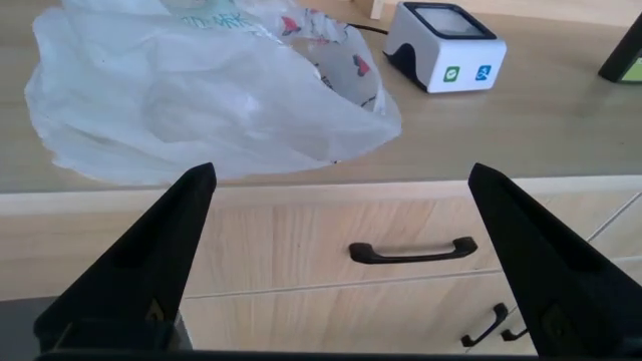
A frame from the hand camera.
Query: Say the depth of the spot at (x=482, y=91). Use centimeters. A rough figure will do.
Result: 37 centimeters.
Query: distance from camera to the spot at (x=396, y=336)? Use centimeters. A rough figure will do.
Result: 45 centimeters.
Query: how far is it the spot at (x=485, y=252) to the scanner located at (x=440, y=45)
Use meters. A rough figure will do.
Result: 0.21 meters.
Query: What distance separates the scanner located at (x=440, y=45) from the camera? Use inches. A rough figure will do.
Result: 13 inches.
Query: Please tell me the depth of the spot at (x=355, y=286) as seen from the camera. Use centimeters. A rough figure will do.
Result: 33 centimeters.
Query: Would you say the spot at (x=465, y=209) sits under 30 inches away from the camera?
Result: Yep.
